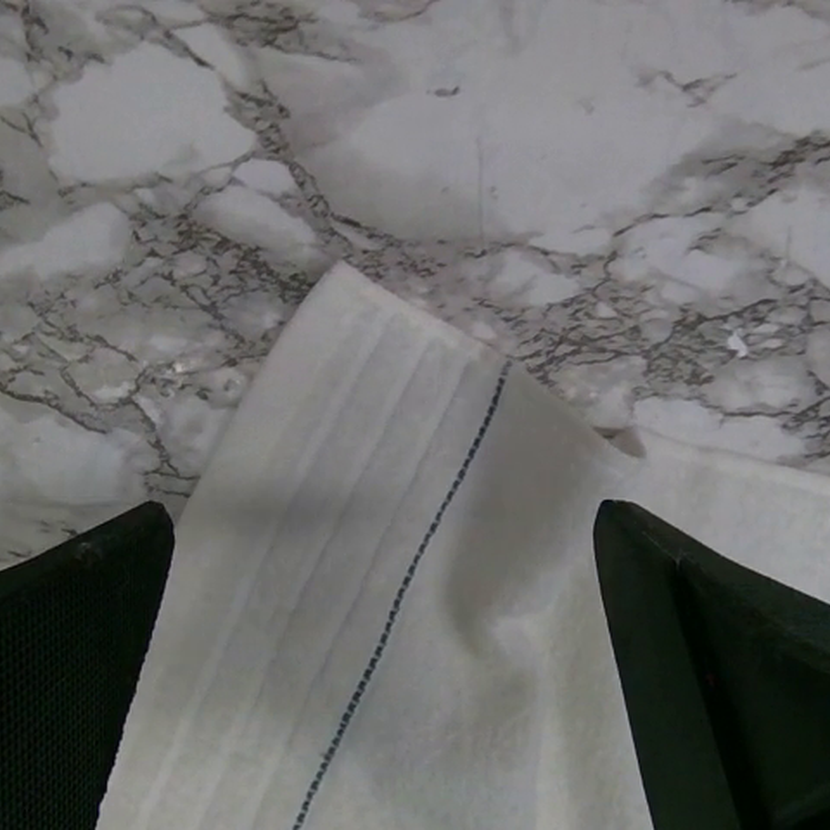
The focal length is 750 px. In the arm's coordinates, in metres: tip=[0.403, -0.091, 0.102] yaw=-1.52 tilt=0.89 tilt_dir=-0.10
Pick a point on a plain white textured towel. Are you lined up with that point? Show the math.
Plain white textured towel: at (377, 690)
Going straight down, the gripper lands at: (343, 485)
Error right in the image ≈ 0.011 m
Error up in the image ≈ -0.066 m
Image right, in the arm's axes = (cos(yaw), sin(yaw)) = (cos(-1.52), sin(-1.52)) = (0.051, -0.999)
Image up, in the arm's axes = (-sin(yaw), cos(yaw)) = (0.999, 0.051)
Move = error right * image right + error up * image up = 0.011 * (0.051, -0.999) + (-0.066) * (0.999, 0.051) = (-0.065, -0.014) m
Target = tip + move = (0.403, -0.091) + (-0.065, -0.014) = (0.338, -0.105) m
Length of the move = sqrt((-0.065)^2 + (-0.014)^2) = 0.066 m
Lined up (within 0.02 m)? 0.066 >= 0.02, so no
